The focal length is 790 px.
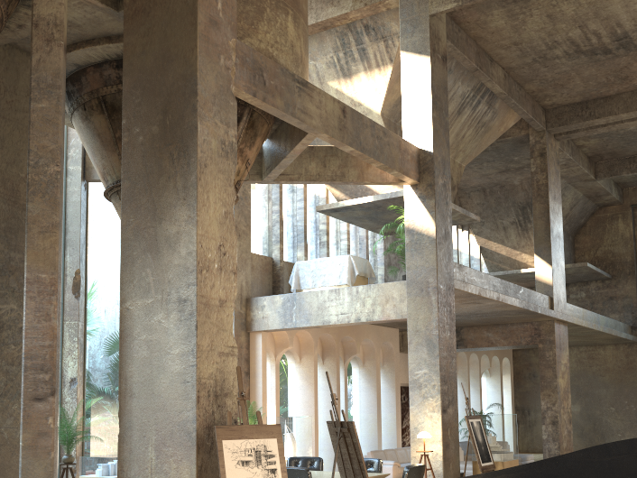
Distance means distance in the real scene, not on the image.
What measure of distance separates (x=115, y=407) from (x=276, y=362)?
38.5m

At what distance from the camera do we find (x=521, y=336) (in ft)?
66.6

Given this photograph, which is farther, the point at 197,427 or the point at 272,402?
the point at 272,402

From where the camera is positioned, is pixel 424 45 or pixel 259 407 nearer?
pixel 424 45

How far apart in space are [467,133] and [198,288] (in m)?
13.3

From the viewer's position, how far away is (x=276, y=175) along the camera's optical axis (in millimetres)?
13830

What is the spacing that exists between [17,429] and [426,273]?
7.25 metres

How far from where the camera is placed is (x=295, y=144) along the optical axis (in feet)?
40.7

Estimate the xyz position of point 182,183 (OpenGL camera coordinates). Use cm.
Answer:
(-137, 55, -809)

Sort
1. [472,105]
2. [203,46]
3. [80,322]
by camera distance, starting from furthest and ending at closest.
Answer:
[472,105], [80,322], [203,46]

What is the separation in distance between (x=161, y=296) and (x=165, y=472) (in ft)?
5.75

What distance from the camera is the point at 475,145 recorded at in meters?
20.4

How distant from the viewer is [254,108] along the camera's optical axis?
38.2 ft

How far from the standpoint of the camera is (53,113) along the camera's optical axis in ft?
27.8

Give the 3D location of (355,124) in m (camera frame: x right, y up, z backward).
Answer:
(0.59, 1.77, -12.68)

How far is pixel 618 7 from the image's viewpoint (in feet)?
52.4

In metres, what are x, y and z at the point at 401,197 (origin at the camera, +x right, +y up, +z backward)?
(1.79, 0.86, -17.17)

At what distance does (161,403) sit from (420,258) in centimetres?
734

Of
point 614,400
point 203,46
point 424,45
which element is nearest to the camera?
point 203,46

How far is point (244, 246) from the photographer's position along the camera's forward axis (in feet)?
55.4

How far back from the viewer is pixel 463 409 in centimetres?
2508

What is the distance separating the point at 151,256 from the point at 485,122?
1360 centimetres

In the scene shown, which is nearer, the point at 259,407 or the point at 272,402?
the point at 259,407
